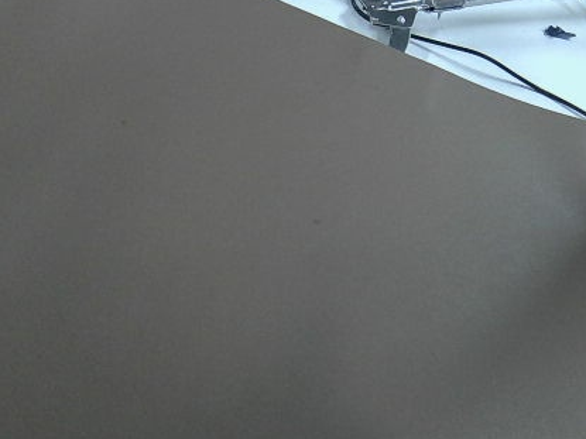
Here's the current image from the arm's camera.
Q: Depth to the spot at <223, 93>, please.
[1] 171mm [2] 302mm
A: [2]
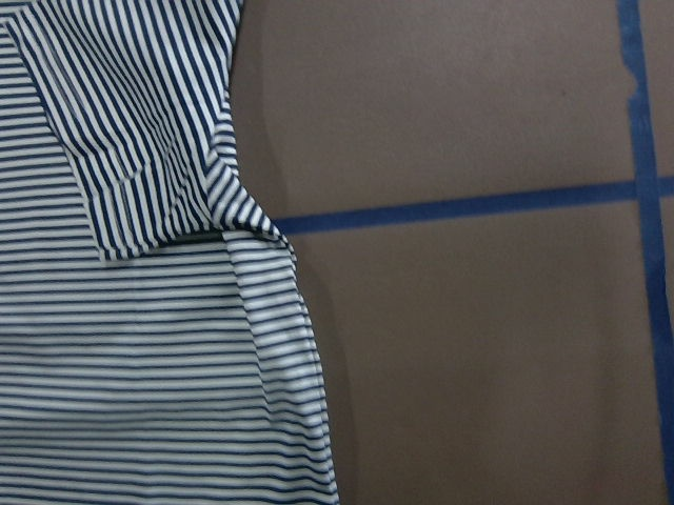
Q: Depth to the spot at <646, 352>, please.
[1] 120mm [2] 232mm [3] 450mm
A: [2]
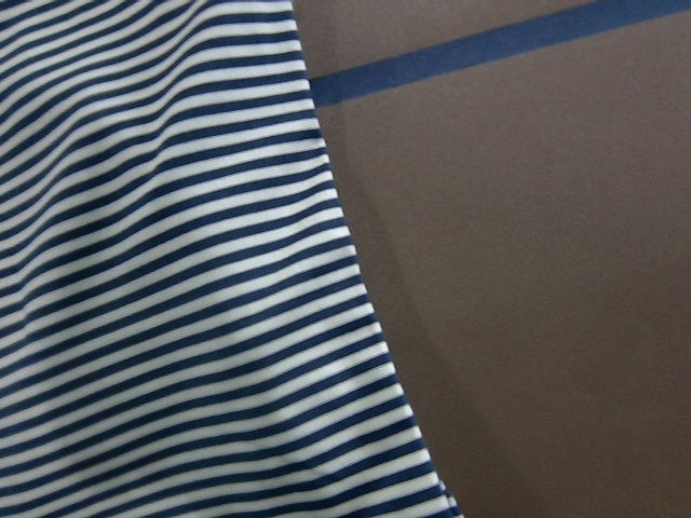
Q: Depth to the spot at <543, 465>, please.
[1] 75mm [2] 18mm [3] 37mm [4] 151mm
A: [4]
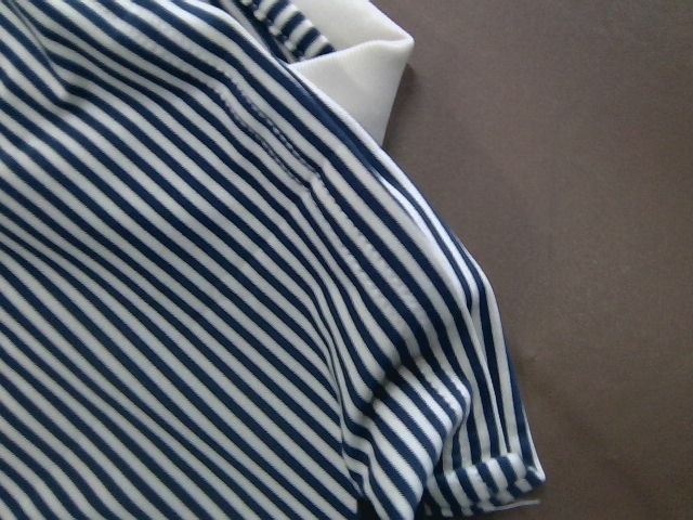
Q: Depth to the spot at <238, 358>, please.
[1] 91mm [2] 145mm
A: [2]
